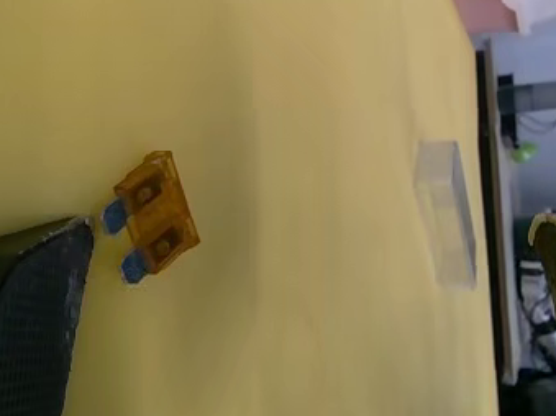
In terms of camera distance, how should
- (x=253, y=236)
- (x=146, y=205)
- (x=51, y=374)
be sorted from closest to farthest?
(x=51, y=374) < (x=146, y=205) < (x=253, y=236)

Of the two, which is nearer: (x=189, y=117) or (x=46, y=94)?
(x=46, y=94)

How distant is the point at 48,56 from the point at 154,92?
0.03 m

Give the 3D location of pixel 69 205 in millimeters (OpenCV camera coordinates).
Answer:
(-33, -1, 100)

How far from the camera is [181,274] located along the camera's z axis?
0.12m

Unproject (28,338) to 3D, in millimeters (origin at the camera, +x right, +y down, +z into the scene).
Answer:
(-28, 15, 72)

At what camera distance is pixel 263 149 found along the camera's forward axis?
0.17 m

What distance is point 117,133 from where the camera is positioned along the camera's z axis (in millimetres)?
113

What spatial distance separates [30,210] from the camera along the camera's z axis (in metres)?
0.09

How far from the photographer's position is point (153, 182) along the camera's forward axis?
0.11 m

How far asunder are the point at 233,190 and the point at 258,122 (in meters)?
0.03

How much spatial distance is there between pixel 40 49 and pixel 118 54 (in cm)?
2.0

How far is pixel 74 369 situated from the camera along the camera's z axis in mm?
93

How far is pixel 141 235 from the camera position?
4.35 inches

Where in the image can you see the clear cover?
(448, 212)

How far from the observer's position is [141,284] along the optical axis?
0.11 m

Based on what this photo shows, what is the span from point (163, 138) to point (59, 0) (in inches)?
1.31

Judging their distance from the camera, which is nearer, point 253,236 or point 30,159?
point 30,159

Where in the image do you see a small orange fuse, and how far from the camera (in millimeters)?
(156, 220), 111 millimeters
